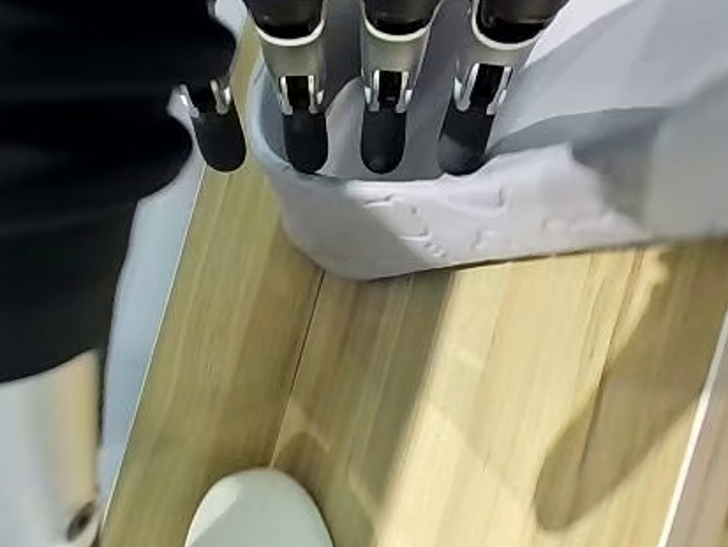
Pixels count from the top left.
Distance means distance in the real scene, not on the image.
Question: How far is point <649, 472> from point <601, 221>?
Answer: 5.8cm.

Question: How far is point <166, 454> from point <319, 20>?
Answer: 28.7cm.

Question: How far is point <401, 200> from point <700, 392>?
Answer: 8.7cm.

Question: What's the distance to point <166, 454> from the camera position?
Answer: 33.5cm.

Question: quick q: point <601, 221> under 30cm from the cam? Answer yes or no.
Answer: Yes.

